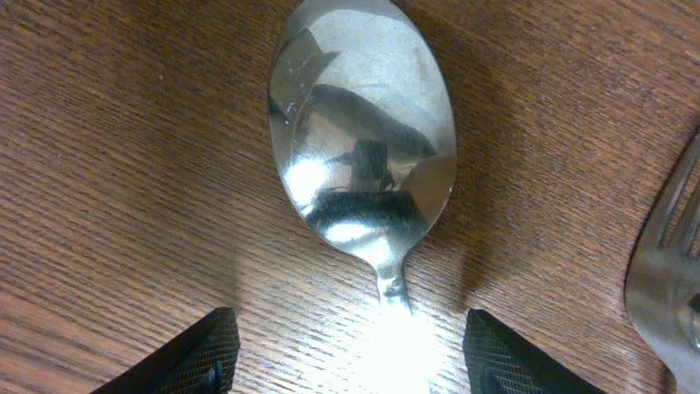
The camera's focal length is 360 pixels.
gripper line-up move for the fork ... Right: 9.3 cm and up: 0.4 cm
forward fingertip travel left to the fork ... 1.2 cm
